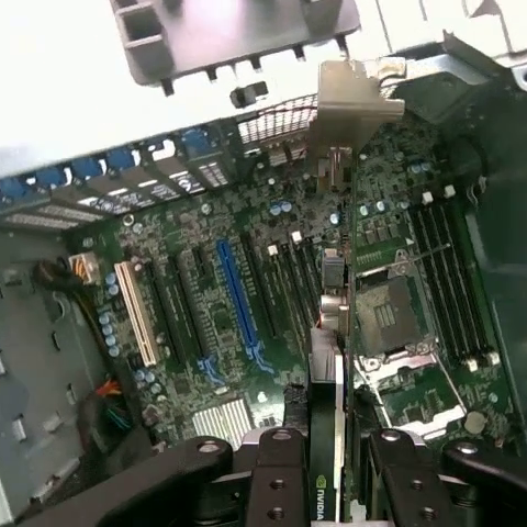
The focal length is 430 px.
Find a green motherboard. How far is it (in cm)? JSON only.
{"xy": [224, 260], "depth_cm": 35.2}
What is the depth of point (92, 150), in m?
0.211
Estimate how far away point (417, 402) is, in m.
0.376
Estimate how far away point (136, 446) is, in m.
0.315
